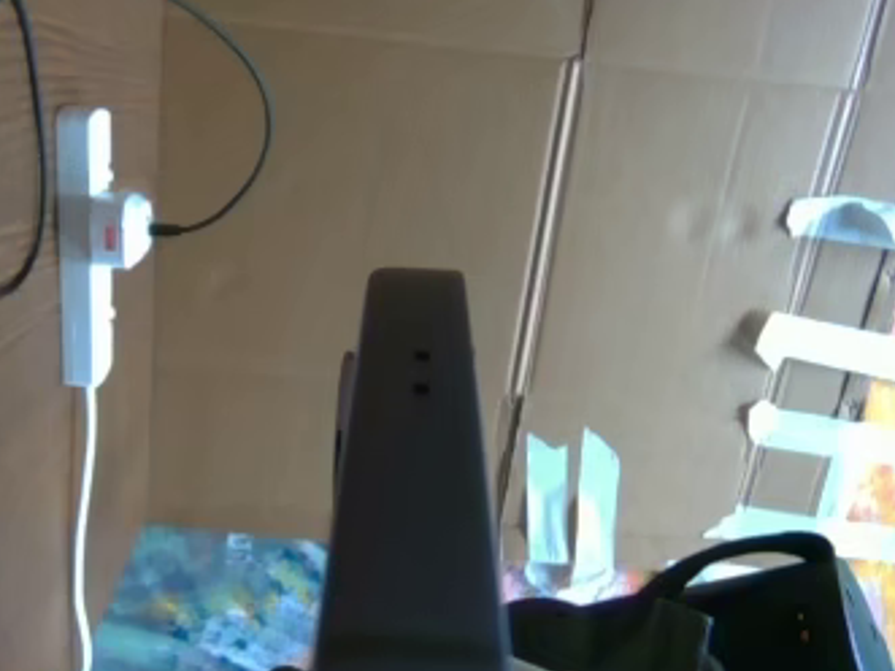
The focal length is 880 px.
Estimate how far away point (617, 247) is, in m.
0.991
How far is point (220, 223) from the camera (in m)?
0.988
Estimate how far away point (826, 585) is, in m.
0.231
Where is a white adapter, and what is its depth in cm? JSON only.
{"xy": [104, 217], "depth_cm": 61.6}
